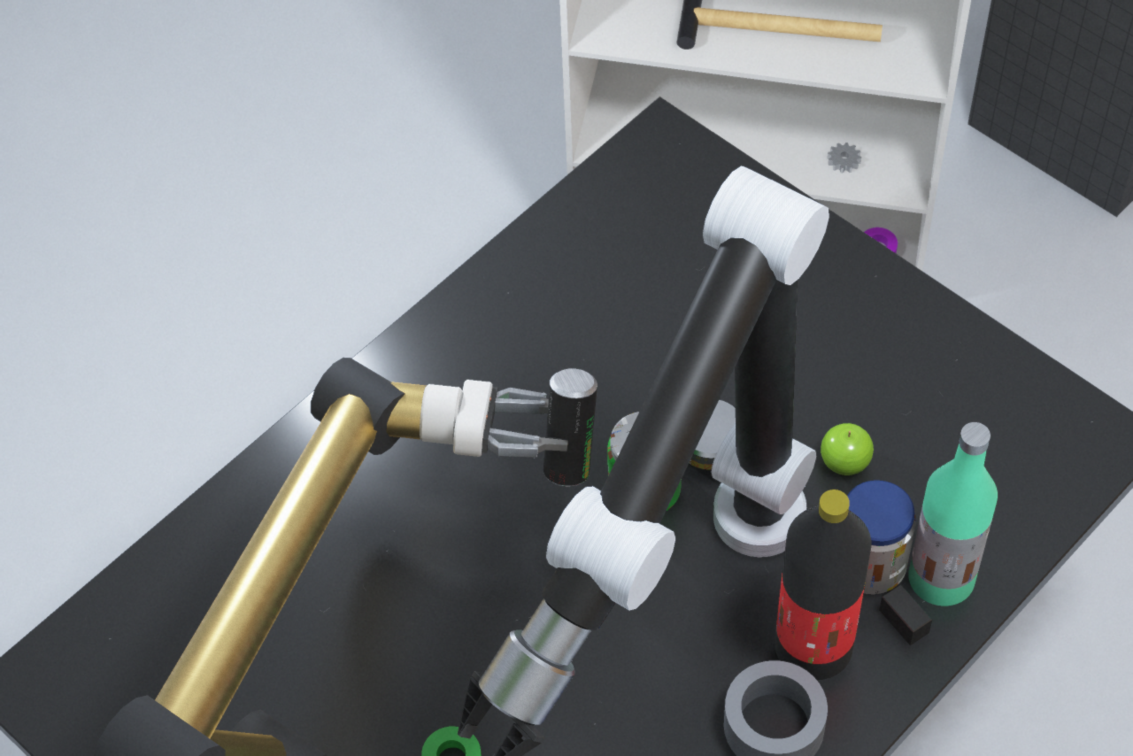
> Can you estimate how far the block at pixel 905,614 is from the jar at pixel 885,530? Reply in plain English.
I get 11 centimeters.
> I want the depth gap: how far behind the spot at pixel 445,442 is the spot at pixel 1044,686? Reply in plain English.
Around 66 centimeters deeper.
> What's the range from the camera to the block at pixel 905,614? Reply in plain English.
242 centimeters from the camera.
